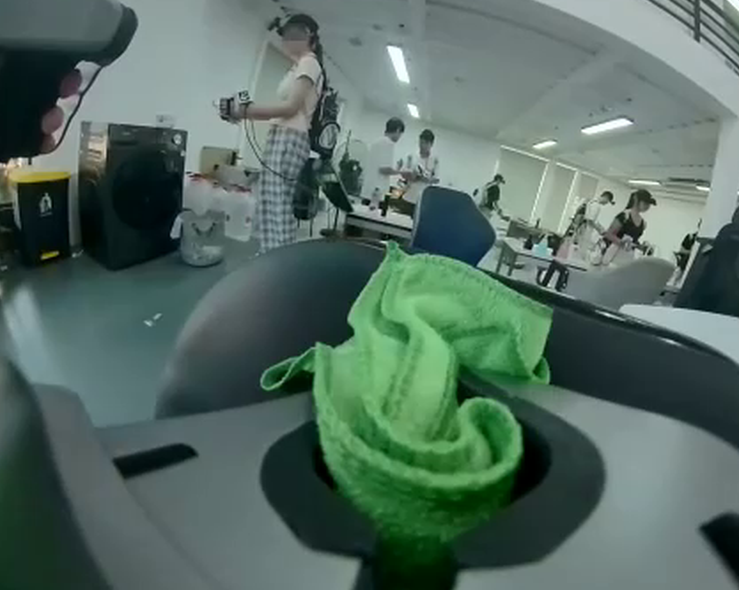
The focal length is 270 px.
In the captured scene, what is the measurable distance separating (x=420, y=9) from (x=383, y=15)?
625mm

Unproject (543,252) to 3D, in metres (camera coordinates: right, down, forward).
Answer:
(1.308, -0.287, 1.733)

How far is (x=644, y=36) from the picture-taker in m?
0.687

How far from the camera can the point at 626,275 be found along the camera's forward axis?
0.645 m

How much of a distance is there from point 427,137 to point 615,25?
213.8cm

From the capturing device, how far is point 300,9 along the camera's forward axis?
7.109ft

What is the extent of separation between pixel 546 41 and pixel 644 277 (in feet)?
8.592

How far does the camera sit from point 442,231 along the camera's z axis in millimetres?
1023

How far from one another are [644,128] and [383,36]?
4.032 m

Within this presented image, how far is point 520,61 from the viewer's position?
2001mm

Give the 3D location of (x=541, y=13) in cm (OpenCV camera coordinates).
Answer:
(112.4, -201.5, 98.4)

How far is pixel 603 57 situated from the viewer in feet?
3.915

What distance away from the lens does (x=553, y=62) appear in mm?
1736

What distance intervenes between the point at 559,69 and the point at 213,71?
3.866m

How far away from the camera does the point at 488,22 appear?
153.3cm

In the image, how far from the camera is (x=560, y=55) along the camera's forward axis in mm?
1564

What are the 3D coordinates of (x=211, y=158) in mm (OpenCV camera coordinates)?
(-1849, -1414, 2688)

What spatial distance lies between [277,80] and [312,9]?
48.56 inches
